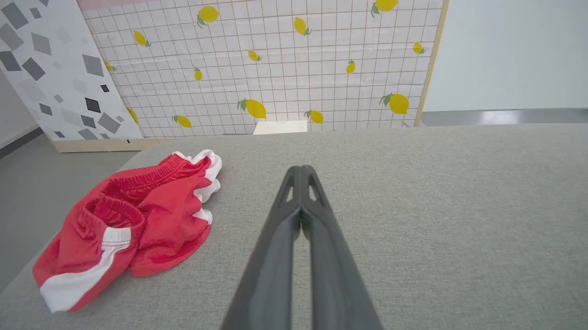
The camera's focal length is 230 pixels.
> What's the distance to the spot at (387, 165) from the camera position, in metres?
0.334 metres
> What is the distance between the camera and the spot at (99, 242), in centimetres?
20.9 centimetres
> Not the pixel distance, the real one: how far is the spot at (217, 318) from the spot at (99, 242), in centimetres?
13.5 centimetres
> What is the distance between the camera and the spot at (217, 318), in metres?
0.191 metres
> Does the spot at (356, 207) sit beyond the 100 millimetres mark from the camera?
yes
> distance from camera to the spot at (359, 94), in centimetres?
87.5 centimetres
